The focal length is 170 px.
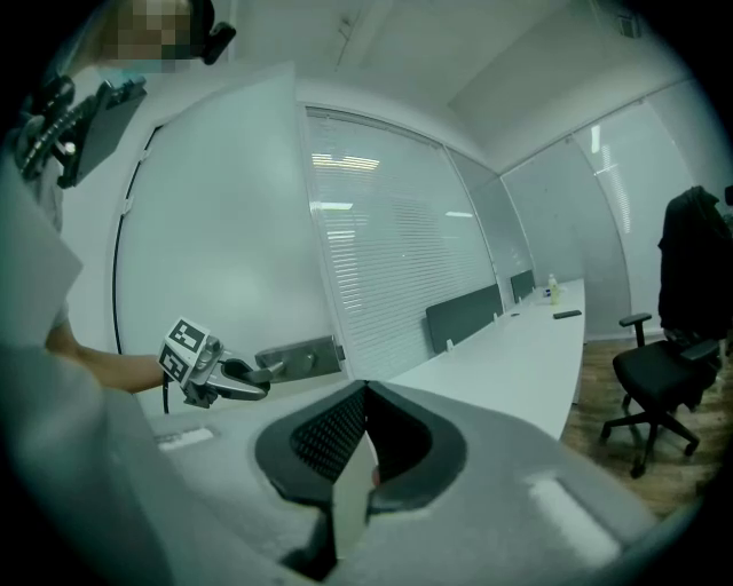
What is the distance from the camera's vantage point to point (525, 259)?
1539 millimetres

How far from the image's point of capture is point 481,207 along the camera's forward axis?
1.25 meters

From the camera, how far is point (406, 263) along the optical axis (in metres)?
0.81

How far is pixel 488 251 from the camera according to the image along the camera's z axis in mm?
1162

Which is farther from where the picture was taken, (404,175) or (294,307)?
(404,175)

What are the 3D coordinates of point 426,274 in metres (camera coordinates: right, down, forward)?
(0.285, -0.112, 0.859)

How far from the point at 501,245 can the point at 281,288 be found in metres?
1.69

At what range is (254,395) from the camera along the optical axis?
23.2cm

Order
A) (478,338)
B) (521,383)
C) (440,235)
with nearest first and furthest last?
(521,383), (478,338), (440,235)

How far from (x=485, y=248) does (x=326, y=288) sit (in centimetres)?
119.9

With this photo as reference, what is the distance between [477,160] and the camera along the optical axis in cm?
143.6

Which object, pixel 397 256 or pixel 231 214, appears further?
pixel 397 256

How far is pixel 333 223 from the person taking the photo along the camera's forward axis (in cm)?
68.6

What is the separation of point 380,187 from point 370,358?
84.5 centimetres

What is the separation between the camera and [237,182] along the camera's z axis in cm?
52.0

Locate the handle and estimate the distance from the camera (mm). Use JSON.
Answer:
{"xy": [300, 358], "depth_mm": 305}

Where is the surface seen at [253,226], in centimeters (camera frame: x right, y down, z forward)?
(-43.5, -26.0, 54.2)

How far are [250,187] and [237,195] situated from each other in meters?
0.06
